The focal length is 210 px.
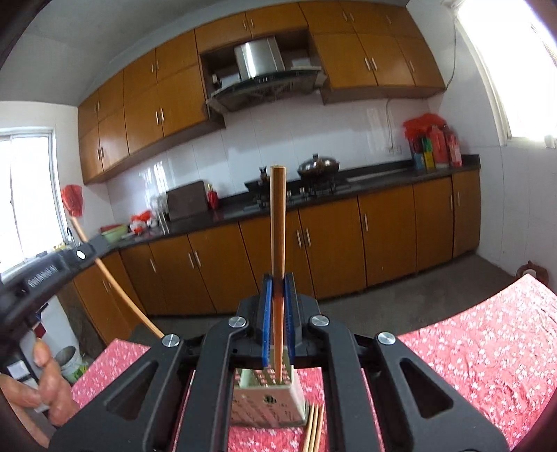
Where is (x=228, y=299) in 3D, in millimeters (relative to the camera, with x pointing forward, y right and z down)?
(1515, -372, 553)

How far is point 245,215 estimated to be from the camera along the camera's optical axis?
4.388ft

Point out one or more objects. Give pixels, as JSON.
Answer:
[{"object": "red flowered tablecloth", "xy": [470, 348]}]

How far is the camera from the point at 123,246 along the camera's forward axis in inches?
57.99

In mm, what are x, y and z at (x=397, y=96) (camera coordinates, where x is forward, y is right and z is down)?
(1483, 1090, -1192)

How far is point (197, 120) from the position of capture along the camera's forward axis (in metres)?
1.397

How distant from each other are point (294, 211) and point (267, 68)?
3.718ft

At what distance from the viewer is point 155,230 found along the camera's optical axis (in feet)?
5.473

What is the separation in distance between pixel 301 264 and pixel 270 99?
1358mm

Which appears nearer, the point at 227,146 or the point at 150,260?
the point at 150,260

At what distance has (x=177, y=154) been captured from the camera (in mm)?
1851

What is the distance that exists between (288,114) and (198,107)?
0.771 metres

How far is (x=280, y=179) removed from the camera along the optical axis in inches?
3.81

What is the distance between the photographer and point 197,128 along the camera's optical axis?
1520mm

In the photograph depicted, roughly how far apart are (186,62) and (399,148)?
2.028 m

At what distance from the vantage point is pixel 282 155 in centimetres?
179.0

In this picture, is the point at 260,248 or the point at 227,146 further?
the point at 227,146

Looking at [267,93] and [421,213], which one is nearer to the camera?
[421,213]
